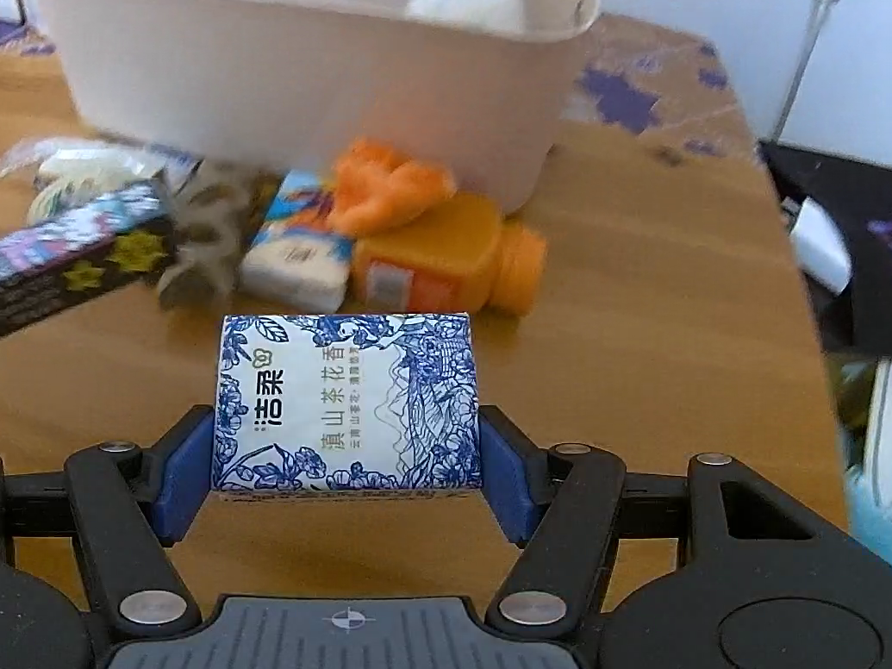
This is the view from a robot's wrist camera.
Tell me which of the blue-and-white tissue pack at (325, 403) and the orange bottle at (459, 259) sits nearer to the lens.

The blue-and-white tissue pack

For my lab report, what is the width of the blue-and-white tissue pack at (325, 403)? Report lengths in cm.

Roughly 3.3 cm

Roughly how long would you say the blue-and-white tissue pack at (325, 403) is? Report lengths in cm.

Roughly 4.8 cm

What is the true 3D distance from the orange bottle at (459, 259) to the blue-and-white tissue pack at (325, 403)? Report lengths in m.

Roughly 0.151 m

